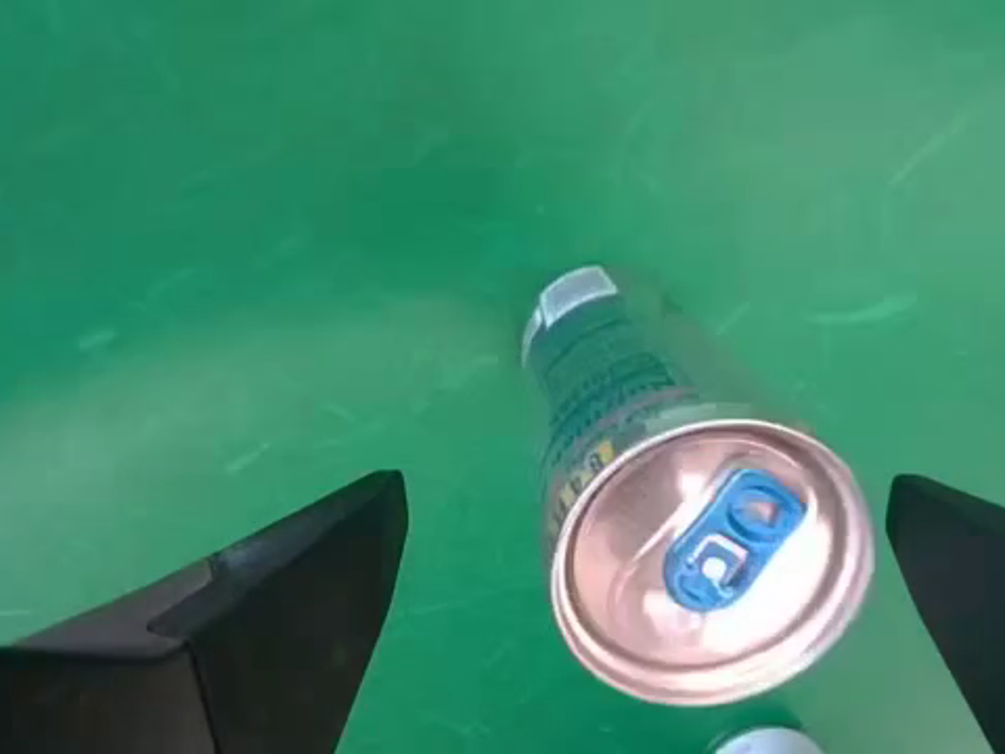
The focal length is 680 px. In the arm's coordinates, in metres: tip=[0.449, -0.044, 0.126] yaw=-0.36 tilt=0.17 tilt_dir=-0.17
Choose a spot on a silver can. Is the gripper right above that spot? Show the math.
Silver can: pixel (698, 549)
Spot straight below the gripper: (650, 502)
Error right in the image ≈ 0.007 m
Error up in the image ≈ -0.007 m
Image right, in the arm's axes = (cos(yaw), sin(yaw)) = (cos(-0.36), sin(-0.36)) = (0.936, -0.352)
Image up, in the arm's axes = (-sin(yaw), cos(yaw)) = (0.352, 0.936)
Move = error right * image right + error up * image up = 0.007 * (0.936, -0.352) + (-0.007) * (0.352, 0.936) = (0.004, -0.009) m
Goal = tip + move = (0.449, -0.044) + (0.004, -0.009) = (0.453, -0.053) m
Length of the move = sqrt(0.004^2 + (-0.009)^2) = 0.010 m
Lined up (within 0.02 m)? 0.010 < 0.02, so yes
